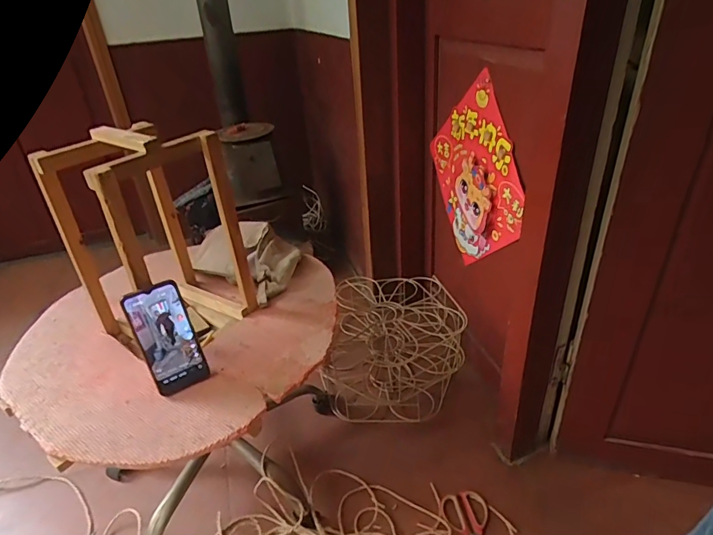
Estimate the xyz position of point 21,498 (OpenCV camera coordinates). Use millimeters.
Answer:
(-709, 489, 958)

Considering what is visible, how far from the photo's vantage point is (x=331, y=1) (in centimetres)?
125.5

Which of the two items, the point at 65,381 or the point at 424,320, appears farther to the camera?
the point at 424,320

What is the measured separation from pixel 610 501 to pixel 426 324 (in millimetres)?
533

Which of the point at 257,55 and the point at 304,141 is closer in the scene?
the point at 257,55

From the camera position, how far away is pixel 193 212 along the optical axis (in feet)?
5.420

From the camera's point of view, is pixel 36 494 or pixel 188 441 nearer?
pixel 188 441

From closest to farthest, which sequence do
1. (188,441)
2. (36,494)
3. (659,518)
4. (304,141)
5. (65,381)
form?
(188,441) < (65,381) < (659,518) < (36,494) < (304,141)

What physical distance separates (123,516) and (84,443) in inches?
15.51

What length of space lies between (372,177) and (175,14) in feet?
2.511

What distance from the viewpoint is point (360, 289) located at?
123.6cm

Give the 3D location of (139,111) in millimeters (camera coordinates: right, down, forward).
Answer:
(-742, -534, 1548)

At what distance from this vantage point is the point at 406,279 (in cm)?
131.0

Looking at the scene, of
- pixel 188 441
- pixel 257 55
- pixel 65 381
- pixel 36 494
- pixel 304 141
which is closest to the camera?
pixel 188 441

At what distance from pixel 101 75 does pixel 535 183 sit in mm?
1400

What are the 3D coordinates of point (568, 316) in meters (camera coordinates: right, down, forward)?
(0.389, 0.089, 0.829)

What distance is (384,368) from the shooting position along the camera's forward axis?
1131mm

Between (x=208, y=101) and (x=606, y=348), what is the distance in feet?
4.362

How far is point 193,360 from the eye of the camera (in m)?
0.667

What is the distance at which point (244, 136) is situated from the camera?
1.314 metres

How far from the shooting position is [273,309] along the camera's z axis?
0.803 meters

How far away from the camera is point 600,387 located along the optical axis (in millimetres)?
842

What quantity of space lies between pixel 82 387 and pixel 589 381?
0.857m
